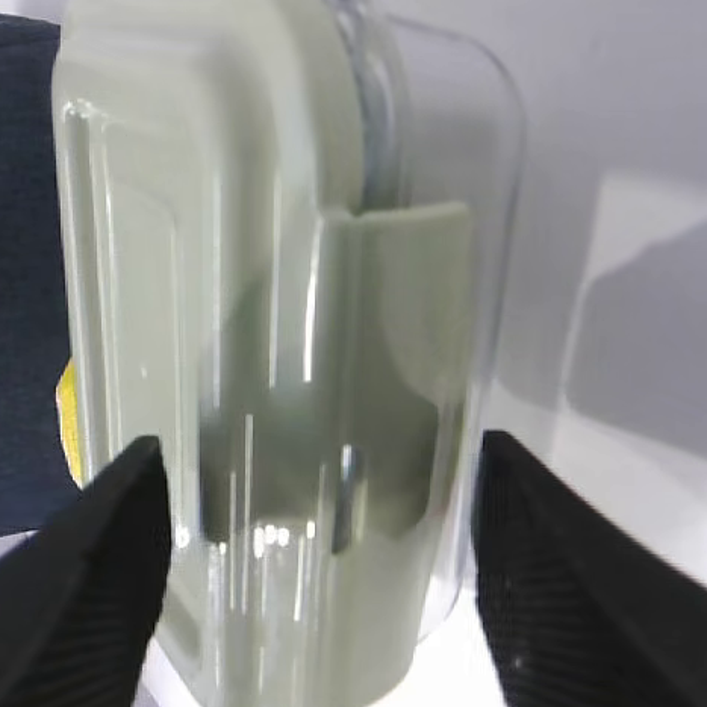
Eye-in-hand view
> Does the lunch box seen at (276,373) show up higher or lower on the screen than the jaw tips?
The lunch box seen at (276,373) is higher in the shot.
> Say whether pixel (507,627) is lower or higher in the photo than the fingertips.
Pixel (507,627) is lower in the photo.
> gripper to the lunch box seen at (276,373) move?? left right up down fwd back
To get to the lunch box seen at (276,373): 5 mm to the left, 25 mm up and 9 mm back.
